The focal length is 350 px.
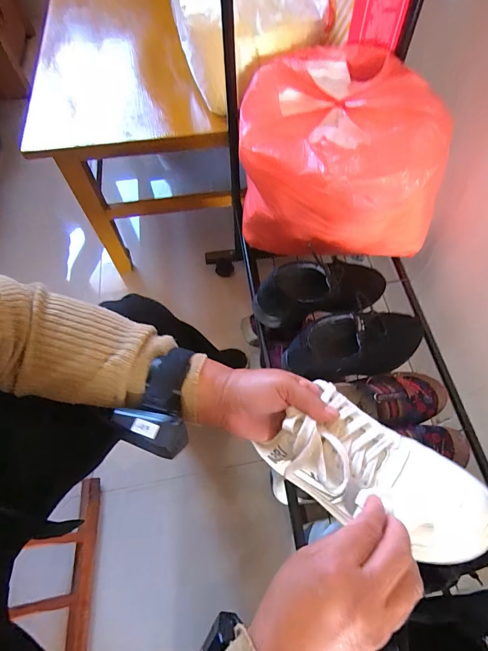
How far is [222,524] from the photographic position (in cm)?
98.7

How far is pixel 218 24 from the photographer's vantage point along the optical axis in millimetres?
611

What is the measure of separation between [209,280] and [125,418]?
72.3 cm

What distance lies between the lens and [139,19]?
91.3 centimetres

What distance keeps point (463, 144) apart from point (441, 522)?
0.678 meters

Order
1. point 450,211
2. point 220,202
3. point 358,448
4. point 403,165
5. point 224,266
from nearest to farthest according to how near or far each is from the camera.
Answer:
1. point 358,448
2. point 403,165
3. point 450,211
4. point 220,202
5. point 224,266

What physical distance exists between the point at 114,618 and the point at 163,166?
55.82 inches

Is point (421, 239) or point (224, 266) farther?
point (224, 266)

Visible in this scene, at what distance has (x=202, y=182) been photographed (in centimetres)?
146.3

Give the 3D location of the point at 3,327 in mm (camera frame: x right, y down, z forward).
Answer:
(-194, 2, 305)

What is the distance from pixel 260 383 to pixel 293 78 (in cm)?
49.6

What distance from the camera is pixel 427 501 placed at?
0.861ft

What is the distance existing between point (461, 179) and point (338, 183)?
360mm

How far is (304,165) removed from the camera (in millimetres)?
493

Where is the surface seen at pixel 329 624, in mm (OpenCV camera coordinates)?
(53, 182, 207)

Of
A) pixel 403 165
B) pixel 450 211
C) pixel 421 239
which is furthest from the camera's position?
pixel 450 211

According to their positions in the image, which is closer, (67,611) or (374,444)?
(374,444)

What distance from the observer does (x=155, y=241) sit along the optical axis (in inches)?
37.80

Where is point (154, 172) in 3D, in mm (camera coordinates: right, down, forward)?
(-349, -612, 1455)

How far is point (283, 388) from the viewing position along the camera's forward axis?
314mm

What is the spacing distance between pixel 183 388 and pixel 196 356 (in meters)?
0.036

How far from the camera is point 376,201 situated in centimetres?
50.4

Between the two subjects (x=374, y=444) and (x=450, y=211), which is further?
(x=450, y=211)
